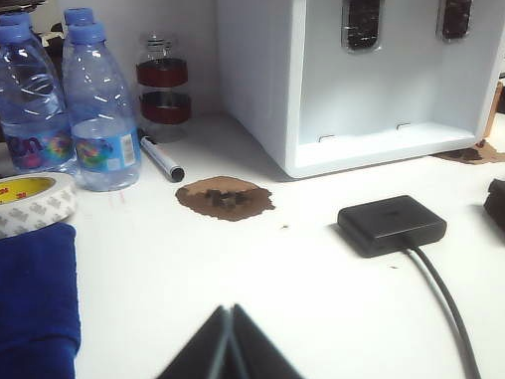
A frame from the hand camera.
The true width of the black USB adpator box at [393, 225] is eight centimetres.
